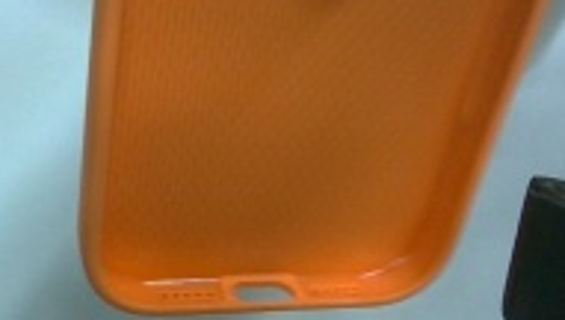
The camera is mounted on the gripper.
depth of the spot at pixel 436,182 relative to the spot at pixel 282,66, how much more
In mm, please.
roughly 24 millimeters

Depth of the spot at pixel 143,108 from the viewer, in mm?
roughly 108 millimeters

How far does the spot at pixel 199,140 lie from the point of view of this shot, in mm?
roughly 115 millimeters

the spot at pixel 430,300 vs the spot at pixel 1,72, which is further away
the spot at pixel 1,72

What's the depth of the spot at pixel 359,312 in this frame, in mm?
roughly 233 millimeters

